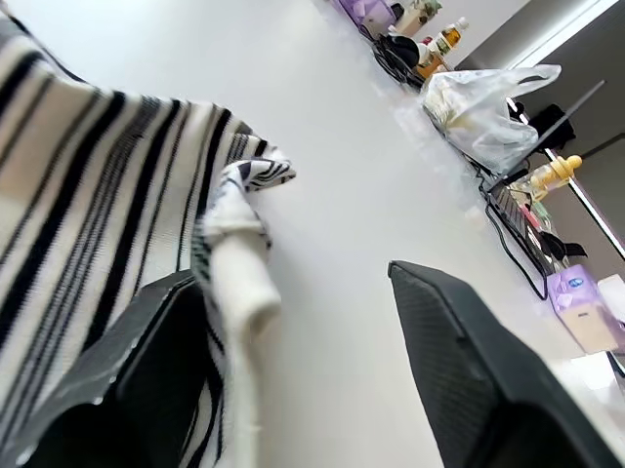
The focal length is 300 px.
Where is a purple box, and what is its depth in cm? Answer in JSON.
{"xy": [578, 304], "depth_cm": 47.6}
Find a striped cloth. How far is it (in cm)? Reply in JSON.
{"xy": [109, 173], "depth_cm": 9.7}
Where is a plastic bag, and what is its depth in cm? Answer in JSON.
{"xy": [465, 104], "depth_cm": 64.5}
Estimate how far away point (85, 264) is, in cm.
8.3
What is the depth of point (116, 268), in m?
0.087
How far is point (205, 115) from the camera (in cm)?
11.7
